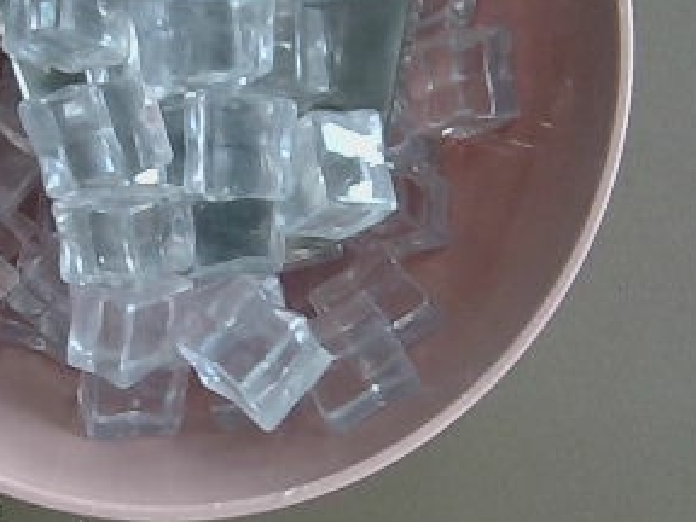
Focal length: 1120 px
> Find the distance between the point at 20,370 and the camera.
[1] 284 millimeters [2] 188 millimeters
1
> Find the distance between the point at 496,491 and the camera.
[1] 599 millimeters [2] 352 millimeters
2
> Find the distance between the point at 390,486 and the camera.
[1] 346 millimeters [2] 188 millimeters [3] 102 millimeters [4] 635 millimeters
1
